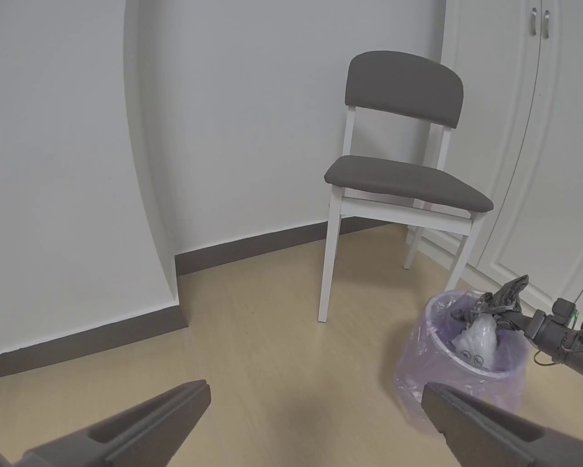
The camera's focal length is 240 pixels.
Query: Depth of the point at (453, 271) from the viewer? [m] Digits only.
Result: 0.505
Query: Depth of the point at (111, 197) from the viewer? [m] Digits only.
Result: 0.442
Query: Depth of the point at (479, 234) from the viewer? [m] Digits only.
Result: 0.756
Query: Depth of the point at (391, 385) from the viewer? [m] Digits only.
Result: 0.468
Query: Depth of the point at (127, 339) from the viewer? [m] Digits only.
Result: 0.565
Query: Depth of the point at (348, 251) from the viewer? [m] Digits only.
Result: 1.038
